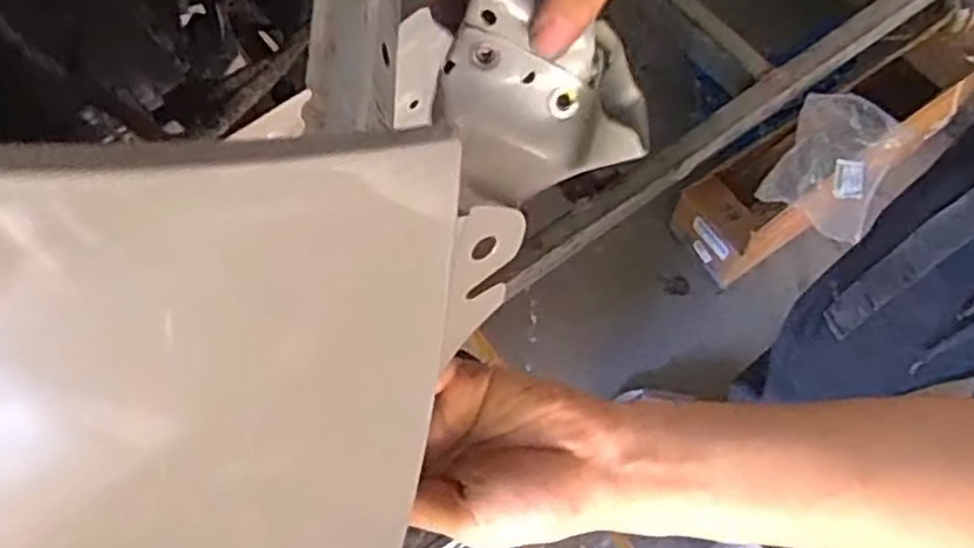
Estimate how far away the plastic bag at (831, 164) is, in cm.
116.1
